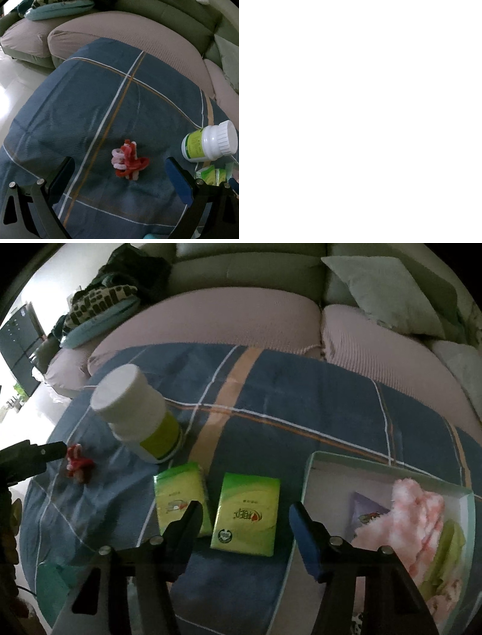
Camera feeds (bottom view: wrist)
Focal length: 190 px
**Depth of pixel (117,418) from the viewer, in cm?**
Roughly 10.9 centimetres.

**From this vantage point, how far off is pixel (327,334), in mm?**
That's 338 millimetres.

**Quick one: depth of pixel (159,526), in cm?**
Depth: 13.3 centimetres.

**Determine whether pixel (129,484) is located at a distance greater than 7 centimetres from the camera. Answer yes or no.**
Yes.

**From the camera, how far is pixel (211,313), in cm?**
35.8 centimetres from the camera.

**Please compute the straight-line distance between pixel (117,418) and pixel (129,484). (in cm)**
Estimated: 8.7 centimetres.

